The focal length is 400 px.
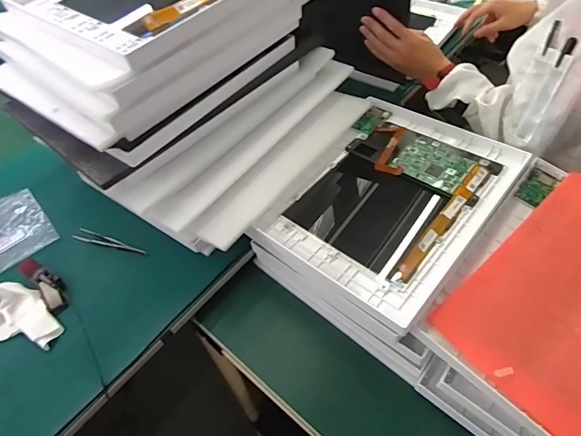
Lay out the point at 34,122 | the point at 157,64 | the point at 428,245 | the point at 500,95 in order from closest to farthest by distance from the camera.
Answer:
the point at 157,64, the point at 428,245, the point at 34,122, the point at 500,95

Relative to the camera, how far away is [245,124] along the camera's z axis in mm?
536

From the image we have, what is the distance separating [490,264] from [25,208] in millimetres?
648

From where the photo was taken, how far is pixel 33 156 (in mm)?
679

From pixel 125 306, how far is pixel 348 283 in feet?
0.903

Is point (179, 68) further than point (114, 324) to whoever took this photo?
No

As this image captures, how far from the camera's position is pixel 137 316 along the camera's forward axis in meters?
0.490

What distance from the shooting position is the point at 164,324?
0.484 metres

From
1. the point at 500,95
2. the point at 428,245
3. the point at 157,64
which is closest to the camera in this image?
the point at 157,64

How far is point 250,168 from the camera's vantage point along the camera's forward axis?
51.5cm

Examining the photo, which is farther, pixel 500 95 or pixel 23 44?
pixel 500 95

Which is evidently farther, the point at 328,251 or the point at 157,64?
the point at 328,251

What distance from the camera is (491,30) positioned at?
2.569 ft

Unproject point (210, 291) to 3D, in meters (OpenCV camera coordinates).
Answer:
(-0.101, 0.092, 0.516)

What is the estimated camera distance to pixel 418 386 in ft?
1.444

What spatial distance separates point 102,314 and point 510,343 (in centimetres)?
45.4

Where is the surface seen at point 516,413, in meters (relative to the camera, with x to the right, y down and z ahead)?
(0.207, 0.178, 0.371)

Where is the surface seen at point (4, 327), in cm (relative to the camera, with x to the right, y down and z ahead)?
(-34.3, 12.9, 49.3)

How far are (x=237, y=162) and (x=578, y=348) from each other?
1.374 feet

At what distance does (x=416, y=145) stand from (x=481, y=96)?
161mm

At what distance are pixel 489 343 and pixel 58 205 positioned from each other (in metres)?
0.606

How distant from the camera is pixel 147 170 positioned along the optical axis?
0.462 metres

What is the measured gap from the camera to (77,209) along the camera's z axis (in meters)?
0.601
